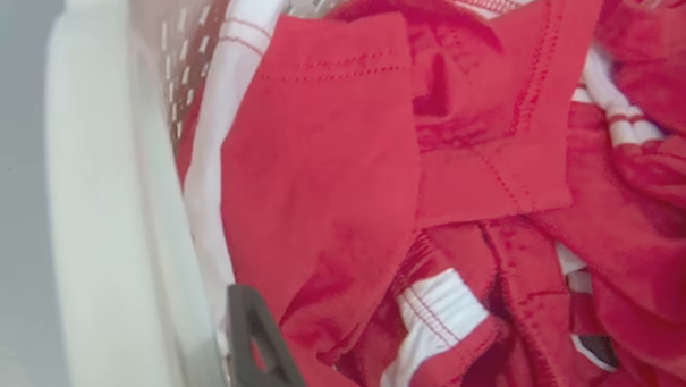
[INFO] pixel [344, 129] distance from viewpoint: 17.2 centimeters.
[INFO] farther of pixel [305, 141] and pixel [126, 193]: Pixel [305, 141].
[INFO] pixel [462, 151] camera distance: 18.9 centimeters.
[INFO] point-to-point distance pixel [126, 193]–pixel [305, 141]: 11.7 centimeters.
[INFO] lens-to-pixel [340, 62] distance: 17.6 centimeters.
[INFO] pixel [500, 329] distance from viewpoint: 19.1 centimeters.
